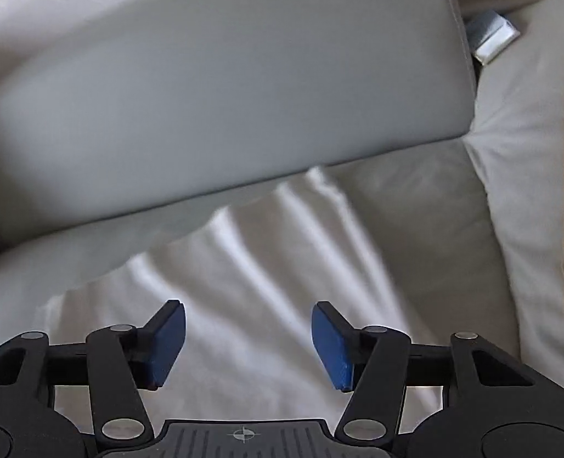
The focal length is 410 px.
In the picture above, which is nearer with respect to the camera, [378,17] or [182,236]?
[378,17]

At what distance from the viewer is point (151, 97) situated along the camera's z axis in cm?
47.7

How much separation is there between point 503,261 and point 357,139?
211 mm

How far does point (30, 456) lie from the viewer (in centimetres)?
4.5

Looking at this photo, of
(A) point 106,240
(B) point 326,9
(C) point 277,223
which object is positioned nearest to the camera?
(B) point 326,9

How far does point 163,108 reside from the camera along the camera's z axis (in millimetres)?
482

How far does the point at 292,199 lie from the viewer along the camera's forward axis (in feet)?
1.566

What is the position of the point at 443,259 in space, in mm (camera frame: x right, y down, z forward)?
(151, 29, 361)

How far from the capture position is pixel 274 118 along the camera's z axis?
46.0 cm

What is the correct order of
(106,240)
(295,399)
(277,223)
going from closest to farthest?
(295,399)
(277,223)
(106,240)

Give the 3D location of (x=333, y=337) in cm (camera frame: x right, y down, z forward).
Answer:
(1.4, 2.8, 10.5)

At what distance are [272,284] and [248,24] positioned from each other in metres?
0.284

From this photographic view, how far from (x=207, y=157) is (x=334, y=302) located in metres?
0.248

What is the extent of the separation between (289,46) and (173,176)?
0.758 feet

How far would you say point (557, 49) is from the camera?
351 millimetres

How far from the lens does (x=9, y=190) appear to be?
0.608m

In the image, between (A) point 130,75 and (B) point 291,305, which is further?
(A) point 130,75

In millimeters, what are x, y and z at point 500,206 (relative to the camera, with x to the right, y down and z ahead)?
(220, -22, 370)

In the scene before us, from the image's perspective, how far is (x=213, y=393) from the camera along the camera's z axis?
35.4 centimetres

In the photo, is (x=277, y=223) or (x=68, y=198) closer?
(x=277, y=223)

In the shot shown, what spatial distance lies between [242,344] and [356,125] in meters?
0.264

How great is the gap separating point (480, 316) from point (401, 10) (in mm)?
309

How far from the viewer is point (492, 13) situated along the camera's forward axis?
0.410 m
